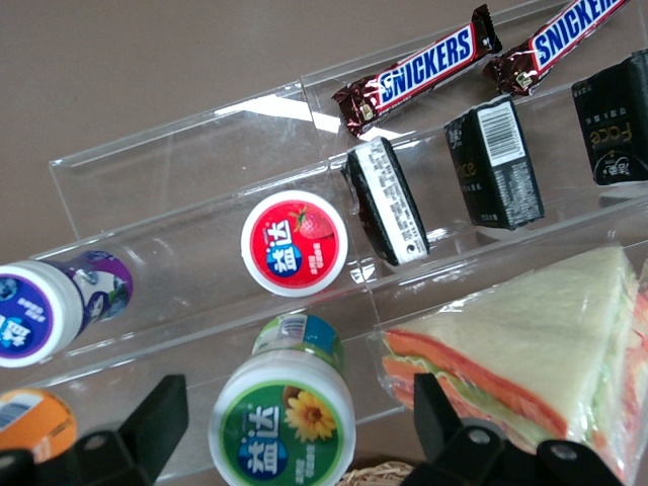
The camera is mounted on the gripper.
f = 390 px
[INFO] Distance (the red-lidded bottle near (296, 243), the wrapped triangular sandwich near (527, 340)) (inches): 4.4
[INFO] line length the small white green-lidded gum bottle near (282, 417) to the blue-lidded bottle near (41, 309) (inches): 5.8
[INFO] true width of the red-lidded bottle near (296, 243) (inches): 2.1
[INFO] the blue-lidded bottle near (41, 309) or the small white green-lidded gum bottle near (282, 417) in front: small white green-lidded gum bottle
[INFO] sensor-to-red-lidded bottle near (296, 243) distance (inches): 7.8
